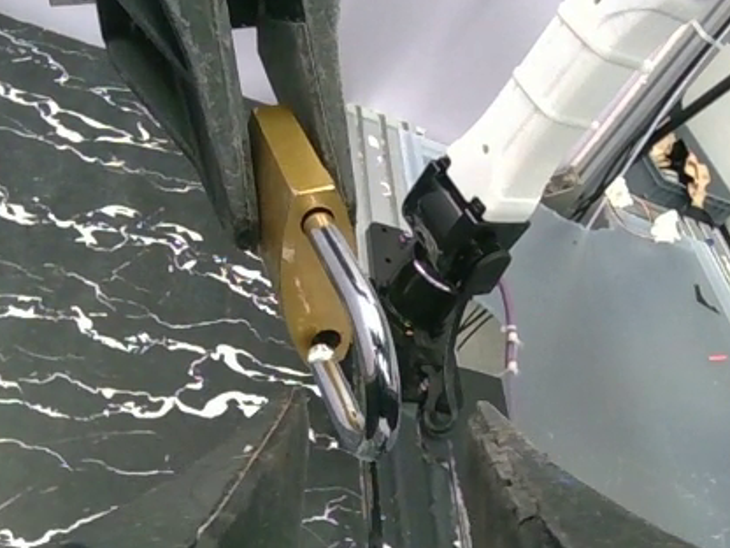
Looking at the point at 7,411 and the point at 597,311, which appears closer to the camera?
the point at 7,411

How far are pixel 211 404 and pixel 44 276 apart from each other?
144 mm

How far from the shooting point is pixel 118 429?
47.0cm

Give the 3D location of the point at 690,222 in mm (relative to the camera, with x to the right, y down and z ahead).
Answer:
(458, -72, 1052)

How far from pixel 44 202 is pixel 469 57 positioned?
1.514ft

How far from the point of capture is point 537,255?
819 mm

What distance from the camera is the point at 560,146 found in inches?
20.27

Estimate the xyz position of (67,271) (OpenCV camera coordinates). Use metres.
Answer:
(-0.207, -0.001, 0.538)

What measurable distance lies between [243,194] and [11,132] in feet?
1.67

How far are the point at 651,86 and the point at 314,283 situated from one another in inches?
30.23

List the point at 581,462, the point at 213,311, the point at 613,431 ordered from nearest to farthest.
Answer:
1. the point at 213,311
2. the point at 581,462
3. the point at 613,431

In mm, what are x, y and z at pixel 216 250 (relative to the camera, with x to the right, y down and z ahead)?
(-118, -18, 615)

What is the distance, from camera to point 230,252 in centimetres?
62.0

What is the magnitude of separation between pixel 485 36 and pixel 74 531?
0.62m

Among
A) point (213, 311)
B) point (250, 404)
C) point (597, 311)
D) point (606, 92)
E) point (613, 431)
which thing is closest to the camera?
point (606, 92)

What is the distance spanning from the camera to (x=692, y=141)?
3.10 meters

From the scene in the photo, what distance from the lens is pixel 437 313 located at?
0.61 m

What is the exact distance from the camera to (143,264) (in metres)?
0.57

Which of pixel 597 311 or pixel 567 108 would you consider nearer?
pixel 567 108

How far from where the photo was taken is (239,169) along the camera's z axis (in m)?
0.17

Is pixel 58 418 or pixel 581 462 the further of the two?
pixel 581 462

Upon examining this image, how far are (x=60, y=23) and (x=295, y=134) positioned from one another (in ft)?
2.12

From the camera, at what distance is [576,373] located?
2.323ft
